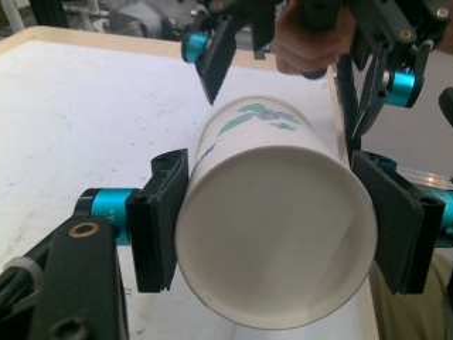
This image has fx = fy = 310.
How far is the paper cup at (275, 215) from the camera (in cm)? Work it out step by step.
Real size ≈ 5.0 cm
Endpoints: (188, 192), (375, 243)
Size in pixels = √((375 − 188)² + (243 − 192)²) = 194 px
Depth = focal length × real size / size in pixels = 310 × 5.0 / 194 = 8.0 cm
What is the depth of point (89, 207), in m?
0.079
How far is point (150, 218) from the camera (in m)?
0.074
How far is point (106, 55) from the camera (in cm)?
48.9
